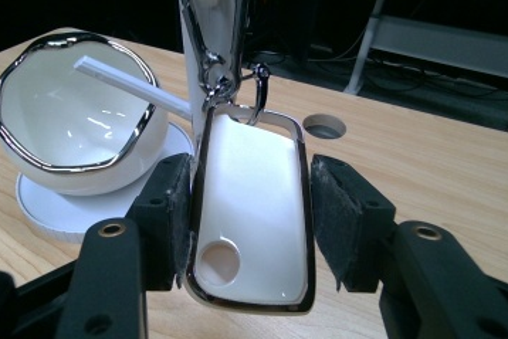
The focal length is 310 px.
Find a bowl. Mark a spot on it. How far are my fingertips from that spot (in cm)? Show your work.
Where the fingertips would meet: at (249, 186), depth ≈ 11.2 cm
Bowl: at (83, 132), depth ≈ 29.7 cm
Forward = object depth - fingertip depth = 29.7 - 11.2 = 18.5 cm
Right of the fingertips ≈ -14.6 cm
Down from the fingertips ≈ -4.1 cm
Straight-line distance = √(forward² + right² + down²) = √(18.5² + (-14.6)² + (-4.1)²) = 23.9 cm
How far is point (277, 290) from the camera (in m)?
0.075
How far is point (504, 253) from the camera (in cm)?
24.0
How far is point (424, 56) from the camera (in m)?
1.336
